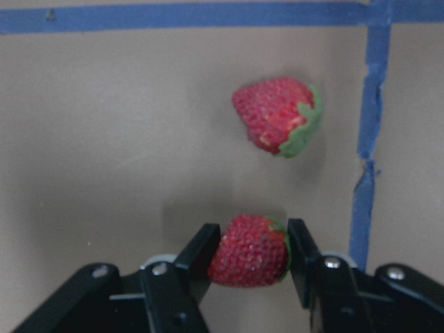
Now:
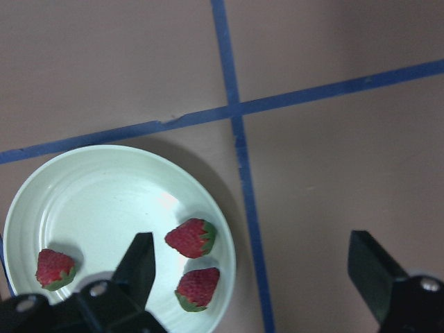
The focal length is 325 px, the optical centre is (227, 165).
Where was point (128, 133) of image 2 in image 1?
out of view
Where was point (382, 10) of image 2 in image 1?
out of view
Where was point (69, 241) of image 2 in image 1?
out of view
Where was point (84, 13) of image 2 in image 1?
out of view
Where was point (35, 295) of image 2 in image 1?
on the gripper
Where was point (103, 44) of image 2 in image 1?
out of view
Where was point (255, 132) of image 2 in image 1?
out of view
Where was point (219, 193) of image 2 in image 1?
out of view
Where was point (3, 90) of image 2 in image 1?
out of view
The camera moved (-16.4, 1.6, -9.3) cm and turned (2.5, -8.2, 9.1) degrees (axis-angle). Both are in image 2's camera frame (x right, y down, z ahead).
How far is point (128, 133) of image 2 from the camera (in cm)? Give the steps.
Same point in image 1: out of view, so can't triangulate
Depth ≈ 26.6 cm
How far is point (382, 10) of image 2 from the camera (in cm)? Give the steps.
Same point in image 1: out of view, so can't triangulate
Depth ≈ 22.8 cm
